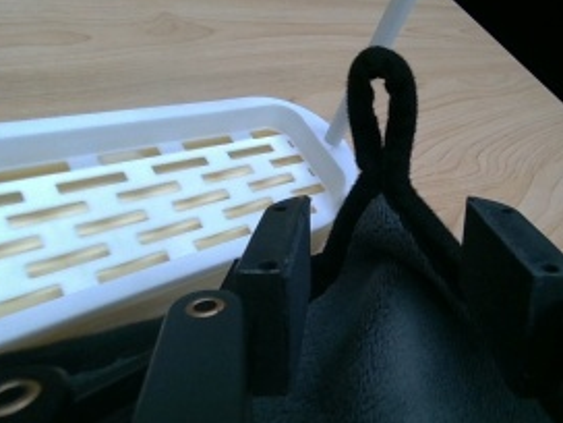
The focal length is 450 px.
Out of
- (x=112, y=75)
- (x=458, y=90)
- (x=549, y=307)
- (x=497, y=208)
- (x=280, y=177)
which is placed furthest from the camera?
(x=458, y=90)

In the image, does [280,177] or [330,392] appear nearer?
[330,392]

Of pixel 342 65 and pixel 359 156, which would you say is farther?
pixel 342 65

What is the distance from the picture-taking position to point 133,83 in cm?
21.7

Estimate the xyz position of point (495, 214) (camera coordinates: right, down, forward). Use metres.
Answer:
(0.044, 0.001, 0.087)

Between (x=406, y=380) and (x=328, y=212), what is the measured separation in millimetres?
72

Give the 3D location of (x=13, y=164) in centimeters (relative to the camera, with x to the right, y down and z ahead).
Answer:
(-8.5, -1.5, 15.6)

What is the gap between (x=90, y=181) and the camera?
0.532 feet

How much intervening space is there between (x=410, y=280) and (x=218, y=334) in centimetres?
10.3

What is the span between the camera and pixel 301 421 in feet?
0.416

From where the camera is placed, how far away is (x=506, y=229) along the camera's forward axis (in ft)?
0.270

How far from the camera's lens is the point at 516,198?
260 mm

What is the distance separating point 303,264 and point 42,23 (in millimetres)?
200

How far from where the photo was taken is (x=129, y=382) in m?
0.068

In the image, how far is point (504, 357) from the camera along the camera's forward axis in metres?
0.079

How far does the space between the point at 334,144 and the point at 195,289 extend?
0.277ft

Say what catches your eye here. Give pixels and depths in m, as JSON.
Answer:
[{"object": "rack", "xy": [114, 210], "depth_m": 0.158}, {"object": "bunched cloth", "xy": [392, 357], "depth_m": 0.146}]

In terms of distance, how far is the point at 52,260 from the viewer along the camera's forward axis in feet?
0.467
